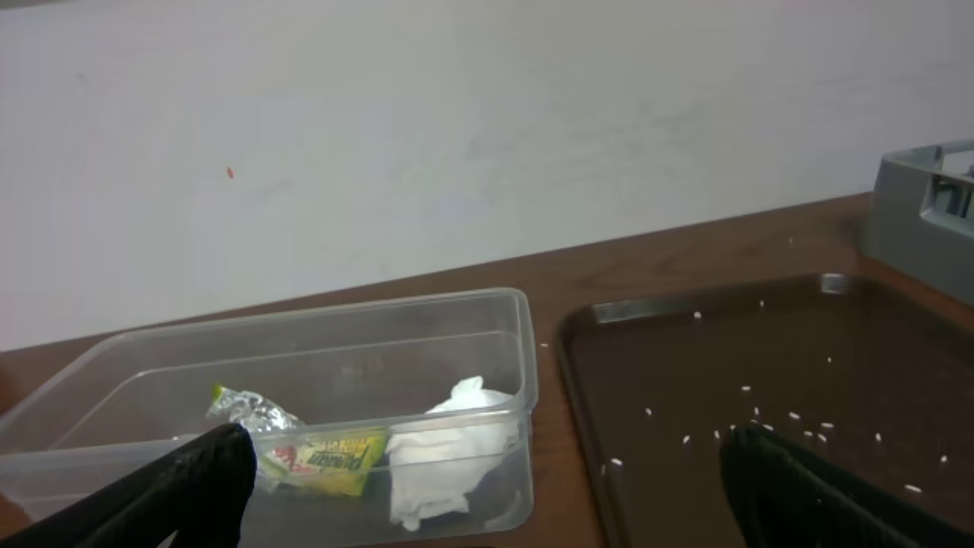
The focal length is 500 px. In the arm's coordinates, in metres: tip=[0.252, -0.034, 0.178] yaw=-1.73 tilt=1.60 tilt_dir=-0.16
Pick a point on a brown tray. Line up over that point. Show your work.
Brown tray: at (846, 358)
Spot straight below the gripper: below the image
Gap right in the image ≈ 0.253 m
Gap up in the image ≈ 0.242 m
Image right, in the arm's axes = (cos(yaw), sin(yaw)) = (cos(-1.73), sin(-1.73)) = (-0.159, -0.987)
Image up, in the arm's axes = (-sin(yaw), cos(yaw)) = (0.987, -0.159)
Move = gap right · image right + gap up · image up = 0.253 · (-0.159, -0.987) + 0.242 · (0.987, -0.159) = (0.199, -0.288) m
Goal = tip + move = (0.252, -0.034) + (0.199, -0.288) = (0.451, -0.322) m
Distance to move = √(0.199² + (-0.288)²) = 0.350 m
Lined up to begin with (within 0.02 m)? 0.350 ≥ 0.02, so no
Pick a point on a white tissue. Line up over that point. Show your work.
White tissue: at (431, 486)
Spot straight below the gripper: below the image
Gap right in the image ≈ -0.049 m
Gap up in the image ≈ 0.122 m
Image right, in the arm's axes = (cos(yaw), sin(yaw)) = (cos(-1.73), sin(-1.73)) = (-0.159, -0.987)
Image up, in the arm's axes = (-sin(yaw), cos(yaw)) = (0.987, -0.159)
Move = gap right · image right + gap up · image up = -0.049 · (-0.159, -0.987) + 0.122 · (0.987, -0.159) = (0.128, 0.029) m
Goal = tip + move = (0.252, -0.034) + (0.128, 0.029) = (0.380, -0.005) m
Distance to move = √(0.128² + 0.029²) = 0.131 m
Lined up to begin with (within 0.02 m)? 0.131 ≥ 0.02, so no
